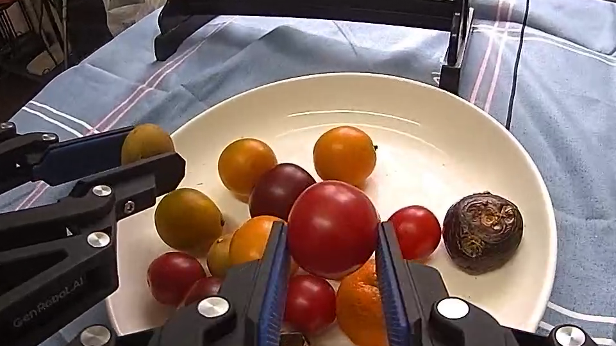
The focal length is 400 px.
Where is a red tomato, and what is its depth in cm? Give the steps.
Position in the image: (334, 222)
Edges: (319, 275), (346, 183)
Apparent size = sqrt((346 - 319)**2 + (275 - 183)**2) = 96 px
Physical size ~ 2.8 cm
Depth = focal length * physical size / apparent size = 400 * 2.8 / 96 = 11.7 cm
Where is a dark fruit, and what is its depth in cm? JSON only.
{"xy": [484, 222], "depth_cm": 18.8}
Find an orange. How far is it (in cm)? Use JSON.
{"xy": [359, 306], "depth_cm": 15.6}
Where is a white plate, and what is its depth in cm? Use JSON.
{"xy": [441, 150], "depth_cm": 26.1}
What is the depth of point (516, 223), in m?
0.185
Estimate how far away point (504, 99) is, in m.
0.316
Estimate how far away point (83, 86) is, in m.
0.405
